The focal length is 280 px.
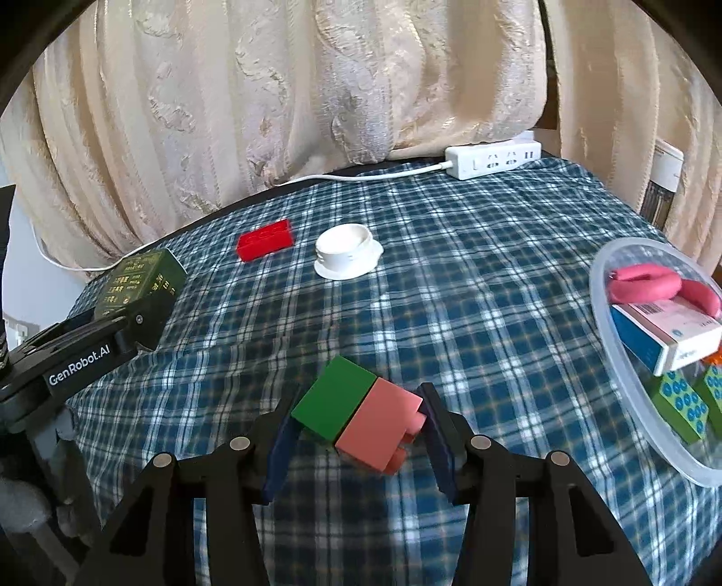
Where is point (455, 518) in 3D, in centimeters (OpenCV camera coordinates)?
(4.5, 9.8, 10.5)

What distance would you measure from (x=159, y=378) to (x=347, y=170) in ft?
1.318

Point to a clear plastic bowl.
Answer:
[601,298]

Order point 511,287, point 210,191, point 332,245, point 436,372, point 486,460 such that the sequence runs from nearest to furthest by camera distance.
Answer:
point 486,460
point 436,372
point 511,287
point 332,245
point 210,191

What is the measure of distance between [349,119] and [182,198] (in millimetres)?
347

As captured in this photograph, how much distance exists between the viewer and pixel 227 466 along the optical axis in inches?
2.55

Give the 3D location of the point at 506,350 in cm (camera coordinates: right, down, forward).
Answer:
(9.2, 2.1, 16.1)

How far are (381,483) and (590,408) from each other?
0.428 feet

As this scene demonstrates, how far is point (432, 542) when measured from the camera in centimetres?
9.8

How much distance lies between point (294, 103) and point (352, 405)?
0.430 meters

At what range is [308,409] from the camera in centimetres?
9.7

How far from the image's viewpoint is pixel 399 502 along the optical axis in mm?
117

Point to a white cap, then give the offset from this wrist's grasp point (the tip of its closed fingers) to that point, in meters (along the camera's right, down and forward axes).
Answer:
(347, 252), offset (-0.014, -0.091, 0.097)

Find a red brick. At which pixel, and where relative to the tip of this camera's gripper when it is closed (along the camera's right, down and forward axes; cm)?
(265,240), offset (-10.7, -12.1, 15.3)

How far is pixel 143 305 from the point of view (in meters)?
0.125

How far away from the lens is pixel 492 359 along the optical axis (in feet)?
0.523

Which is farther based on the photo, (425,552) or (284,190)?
(284,190)

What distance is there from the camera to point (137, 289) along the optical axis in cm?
13.4

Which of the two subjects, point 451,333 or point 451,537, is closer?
point 451,537

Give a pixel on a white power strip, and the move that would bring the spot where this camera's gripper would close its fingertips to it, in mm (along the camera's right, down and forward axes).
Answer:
(494,157), offset (190, -269, 194)

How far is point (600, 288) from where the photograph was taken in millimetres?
134
